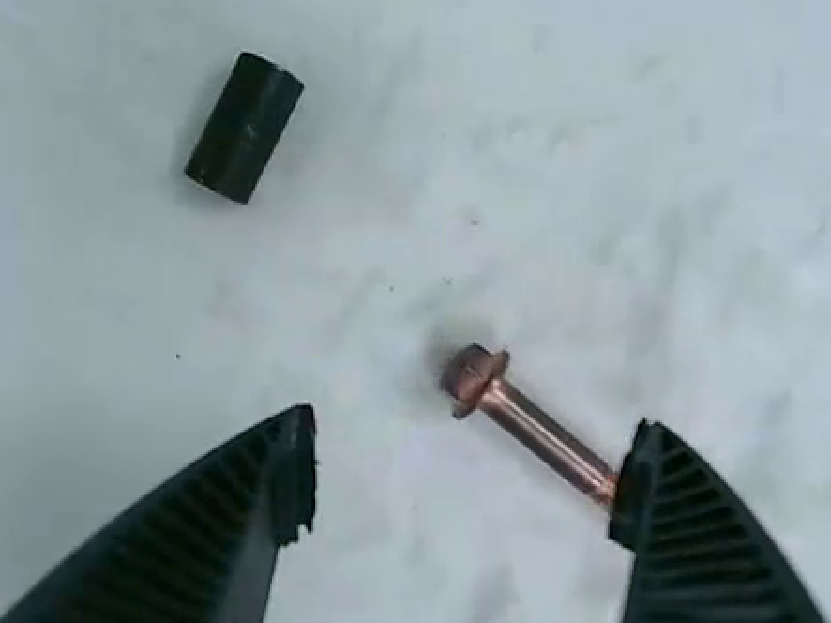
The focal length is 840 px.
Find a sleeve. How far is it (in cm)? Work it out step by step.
Pixel: (244, 126)
Opposite edges: (214, 190), (274, 65)
Size in pixels = √((274 − 214)² + (190 − 65)²) = 139 px
True size ≈ 3.6 cm
Depth = focal length × true size ÷ size in pixels = 840 × 3.6 ÷ 139 = 21.8 cm
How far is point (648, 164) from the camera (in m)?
0.227
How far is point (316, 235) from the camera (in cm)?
23.4
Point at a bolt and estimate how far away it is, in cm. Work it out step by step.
Pixel: (535, 425)
Opposite edges: (447, 363), (607, 462)
Size in pixels = √((607 − 447)² + (462 − 363)²) = 188 px
True size ≈ 5.0 cm
Depth = focal length × true size ÷ size in pixels = 840 × 5.0 ÷ 188 = 22.3 cm
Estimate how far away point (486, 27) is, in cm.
22.9
